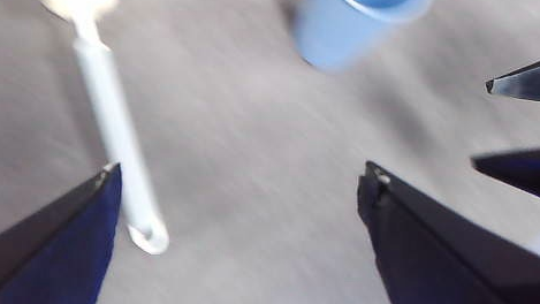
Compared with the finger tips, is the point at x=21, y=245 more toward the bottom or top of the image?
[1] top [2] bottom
[2] bottom
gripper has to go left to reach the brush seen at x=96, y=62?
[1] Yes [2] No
[1] Yes
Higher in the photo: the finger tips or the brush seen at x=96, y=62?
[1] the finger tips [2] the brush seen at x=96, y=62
[2] the brush seen at x=96, y=62
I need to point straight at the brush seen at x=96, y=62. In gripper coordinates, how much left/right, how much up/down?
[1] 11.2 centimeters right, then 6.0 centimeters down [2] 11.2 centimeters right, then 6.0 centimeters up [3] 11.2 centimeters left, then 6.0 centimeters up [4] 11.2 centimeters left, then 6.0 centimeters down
[4] 11.2 centimeters left, then 6.0 centimeters down
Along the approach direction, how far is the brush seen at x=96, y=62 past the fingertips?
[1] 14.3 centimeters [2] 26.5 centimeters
[2] 26.5 centimeters
